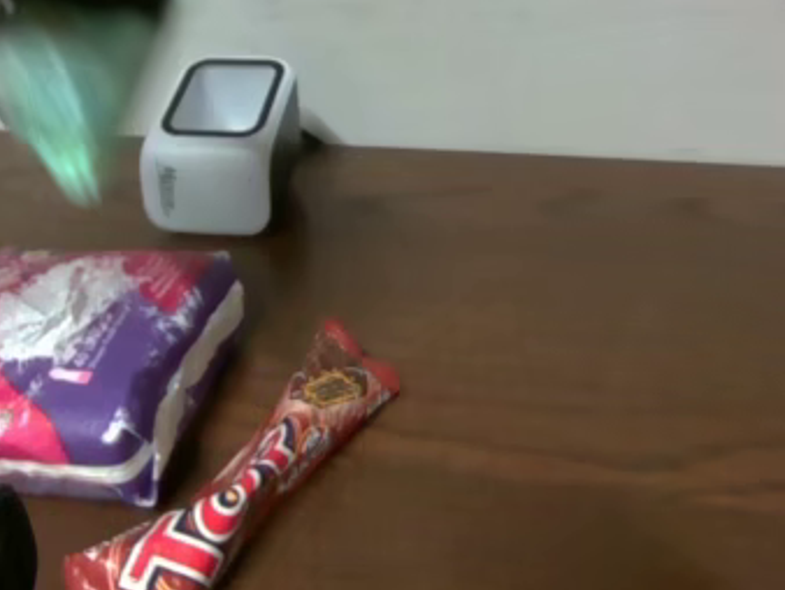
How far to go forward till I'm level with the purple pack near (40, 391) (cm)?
16.9cm
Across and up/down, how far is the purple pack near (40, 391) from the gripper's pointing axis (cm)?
13.6cm left, 9.4cm down
